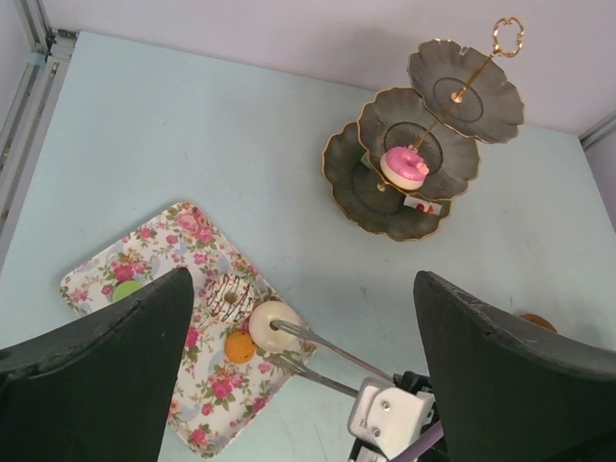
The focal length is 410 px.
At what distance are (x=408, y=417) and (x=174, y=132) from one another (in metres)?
0.57

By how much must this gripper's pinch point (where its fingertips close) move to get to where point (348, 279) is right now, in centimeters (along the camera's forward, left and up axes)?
(50.5, -6.8, -5.9)

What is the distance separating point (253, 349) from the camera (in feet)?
1.84

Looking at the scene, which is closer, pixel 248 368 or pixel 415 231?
pixel 248 368

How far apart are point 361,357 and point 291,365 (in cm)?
11.0

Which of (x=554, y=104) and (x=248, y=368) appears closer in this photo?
(x=248, y=368)

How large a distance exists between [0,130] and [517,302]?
901mm

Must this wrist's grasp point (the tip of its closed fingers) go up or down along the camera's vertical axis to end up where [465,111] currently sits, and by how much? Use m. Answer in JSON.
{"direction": "up", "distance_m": 0.176}

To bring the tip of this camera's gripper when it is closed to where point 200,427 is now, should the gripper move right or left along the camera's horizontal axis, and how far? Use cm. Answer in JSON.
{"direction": "left", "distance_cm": 12.9}

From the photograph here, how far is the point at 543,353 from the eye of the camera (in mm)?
76

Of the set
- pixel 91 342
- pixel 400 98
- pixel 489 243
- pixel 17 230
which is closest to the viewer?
pixel 91 342

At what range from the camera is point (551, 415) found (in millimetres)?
65

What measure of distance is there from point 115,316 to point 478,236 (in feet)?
2.51

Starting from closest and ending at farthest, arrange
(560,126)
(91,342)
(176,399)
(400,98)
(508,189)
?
(91,342), (176,399), (400,98), (508,189), (560,126)

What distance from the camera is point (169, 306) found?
12.5 centimetres

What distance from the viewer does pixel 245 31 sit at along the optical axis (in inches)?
28.77

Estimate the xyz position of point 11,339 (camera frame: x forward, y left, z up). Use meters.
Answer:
(0.491, 0.358, -0.130)

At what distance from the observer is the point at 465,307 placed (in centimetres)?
10.4

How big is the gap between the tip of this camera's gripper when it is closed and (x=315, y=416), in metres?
0.47

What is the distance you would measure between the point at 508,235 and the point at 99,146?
73.7cm

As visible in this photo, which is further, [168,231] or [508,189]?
[508,189]

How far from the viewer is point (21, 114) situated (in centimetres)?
65.7

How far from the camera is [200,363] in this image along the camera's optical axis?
1.762ft

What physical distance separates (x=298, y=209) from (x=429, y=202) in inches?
8.92

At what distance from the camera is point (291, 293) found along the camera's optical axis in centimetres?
61.8

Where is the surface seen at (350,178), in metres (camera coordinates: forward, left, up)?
(0.732, -0.075, 0.093)

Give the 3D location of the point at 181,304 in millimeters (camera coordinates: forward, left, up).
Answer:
(136, 42, -24)
